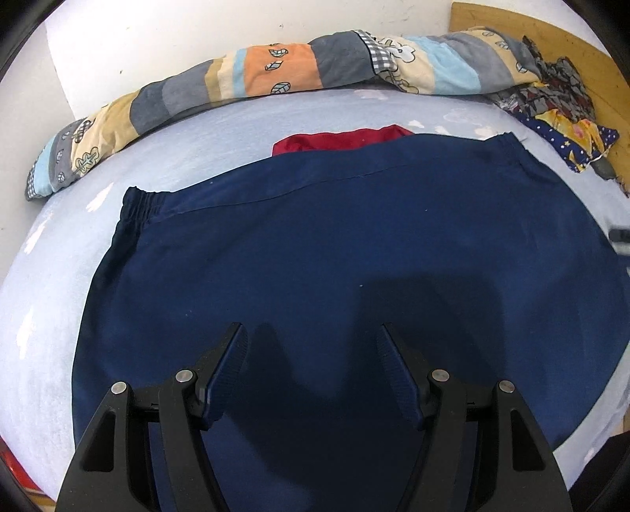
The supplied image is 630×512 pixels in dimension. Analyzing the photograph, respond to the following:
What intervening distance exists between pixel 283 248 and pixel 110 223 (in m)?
0.285

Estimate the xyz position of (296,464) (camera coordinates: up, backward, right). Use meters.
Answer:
(-0.101, -0.090, -0.008)

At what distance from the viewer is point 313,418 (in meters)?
0.105

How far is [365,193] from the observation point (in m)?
0.184

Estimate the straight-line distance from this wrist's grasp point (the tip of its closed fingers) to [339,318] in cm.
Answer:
1.7

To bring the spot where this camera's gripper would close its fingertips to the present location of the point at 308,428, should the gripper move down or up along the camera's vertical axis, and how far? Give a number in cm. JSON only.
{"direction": "down", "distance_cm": 4.9}

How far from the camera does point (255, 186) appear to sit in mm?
209

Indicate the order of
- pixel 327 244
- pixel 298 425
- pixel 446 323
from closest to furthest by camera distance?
pixel 298 425, pixel 446 323, pixel 327 244

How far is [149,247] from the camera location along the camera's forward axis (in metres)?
0.189

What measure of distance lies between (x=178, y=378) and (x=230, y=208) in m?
0.164

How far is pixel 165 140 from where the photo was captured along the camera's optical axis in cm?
40.1

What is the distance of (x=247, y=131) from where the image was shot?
343 mm

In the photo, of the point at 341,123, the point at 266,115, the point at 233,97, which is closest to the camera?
the point at 341,123

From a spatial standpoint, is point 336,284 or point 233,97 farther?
point 233,97

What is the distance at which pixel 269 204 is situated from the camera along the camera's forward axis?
202mm

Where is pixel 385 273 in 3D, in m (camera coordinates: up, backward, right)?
(-0.007, -0.150, 0.046)

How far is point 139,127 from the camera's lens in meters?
0.421

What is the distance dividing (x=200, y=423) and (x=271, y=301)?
9.3 centimetres

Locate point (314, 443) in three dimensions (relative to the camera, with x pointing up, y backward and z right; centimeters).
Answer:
(-9.0, -9.7, 0.1)

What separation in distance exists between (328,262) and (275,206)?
75mm

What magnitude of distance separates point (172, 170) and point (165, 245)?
7.44 inches

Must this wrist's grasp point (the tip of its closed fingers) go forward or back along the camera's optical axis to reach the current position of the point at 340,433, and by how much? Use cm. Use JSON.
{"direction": "back", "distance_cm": 3.1}

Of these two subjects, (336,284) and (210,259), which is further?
(210,259)

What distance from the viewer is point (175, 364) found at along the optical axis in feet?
0.407

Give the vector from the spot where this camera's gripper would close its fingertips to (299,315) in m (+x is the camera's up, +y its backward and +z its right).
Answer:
(0.005, -0.008, -0.007)

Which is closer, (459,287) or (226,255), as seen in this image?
(459,287)

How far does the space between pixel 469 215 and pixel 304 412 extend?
7.11 inches
